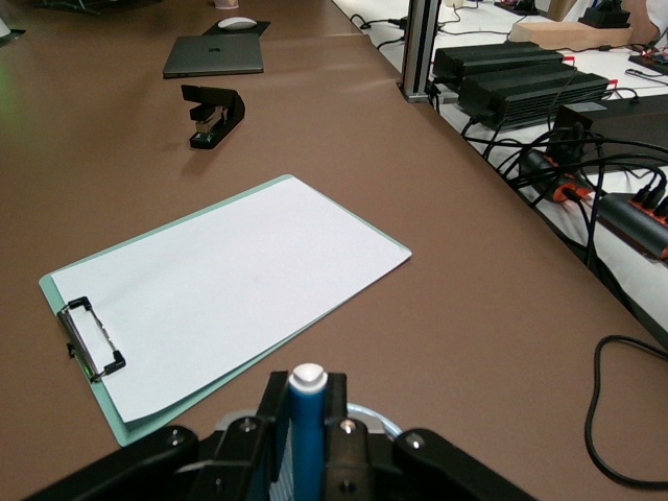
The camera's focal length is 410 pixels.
### Pick the farther one: the marker located at (x=307, y=419) or point (x=206, y=367).
I'd go with point (x=206, y=367).

### i need the depth for point (x=505, y=294)
I need it in mm. A rough figure will do.
Somewhere near 388 mm.

### what is distance of point (x=403, y=281) to the camera
I need it in mm. A rough figure will do.
About 401 mm.

